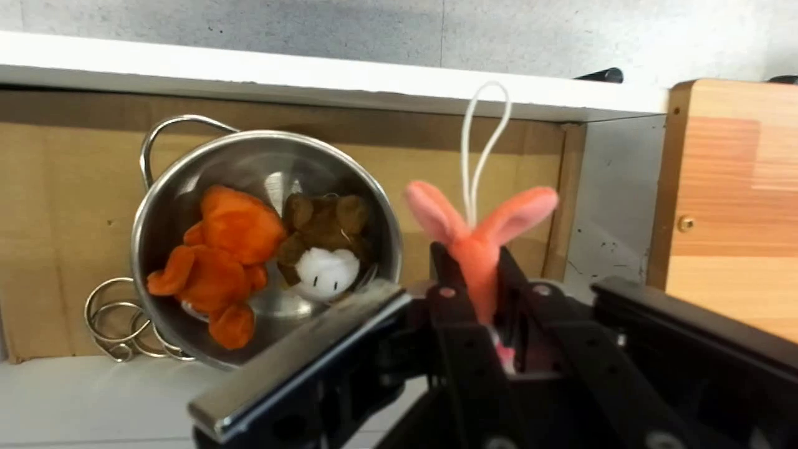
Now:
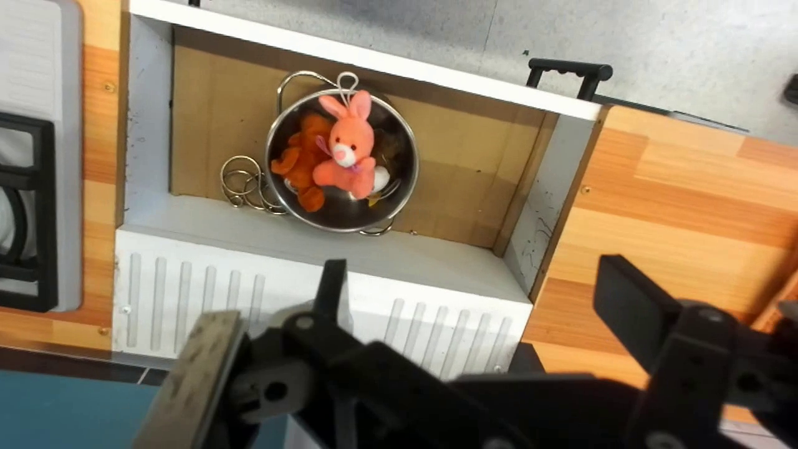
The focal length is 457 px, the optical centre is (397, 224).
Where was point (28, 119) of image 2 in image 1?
out of view
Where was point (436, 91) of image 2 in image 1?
[402, 128]
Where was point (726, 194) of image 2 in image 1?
out of view
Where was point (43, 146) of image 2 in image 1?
out of view
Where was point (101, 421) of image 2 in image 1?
out of view
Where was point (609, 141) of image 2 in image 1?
[704, 138]
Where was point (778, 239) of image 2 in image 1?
out of view
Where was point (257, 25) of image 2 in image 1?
[69, 40]
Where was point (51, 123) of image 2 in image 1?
out of view
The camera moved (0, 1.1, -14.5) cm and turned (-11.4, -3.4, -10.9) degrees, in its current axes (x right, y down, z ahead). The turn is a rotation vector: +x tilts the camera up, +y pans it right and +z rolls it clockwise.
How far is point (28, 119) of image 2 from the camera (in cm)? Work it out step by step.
Match in image 1: out of view, so can't triangulate
Depth by eye ≈ 28.3 cm
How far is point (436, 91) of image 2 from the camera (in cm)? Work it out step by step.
Match in image 1: (402, 128)
Lens distortion: small
Corrected for the turn = (402, 128) rotated by (11.4, 3.4, 10.9) degrees = (459, 33)
Disparity in y = 33 − 91 = -58 px
Pixels from centre = 33 − 224 = -191 px
Depth = (focal length × move down − pixels from centre × move ahead) / disparity = (457 × 1.1 − (-191) × (-14.5)) / (-58) = (502.7 − 2769.5) / (-58) = -2266.8 / (-58) = 39.1 cm
